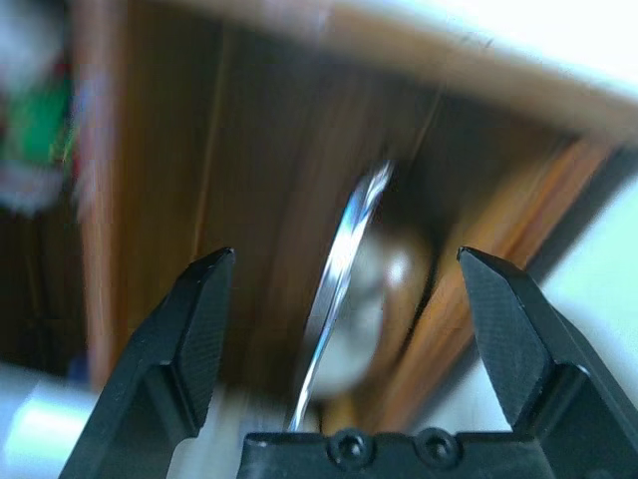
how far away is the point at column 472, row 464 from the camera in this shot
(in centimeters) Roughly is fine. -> roughly 6 centimeters
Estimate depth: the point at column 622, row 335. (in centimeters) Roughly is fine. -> roughly 10 centimeters
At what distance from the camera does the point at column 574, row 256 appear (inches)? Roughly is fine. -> roughly 5 inches
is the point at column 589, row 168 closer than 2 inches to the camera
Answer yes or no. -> no
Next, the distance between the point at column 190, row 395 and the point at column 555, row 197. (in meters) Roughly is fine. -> roughly 0.11 meters
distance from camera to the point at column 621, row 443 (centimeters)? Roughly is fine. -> roughly 6 centimeters
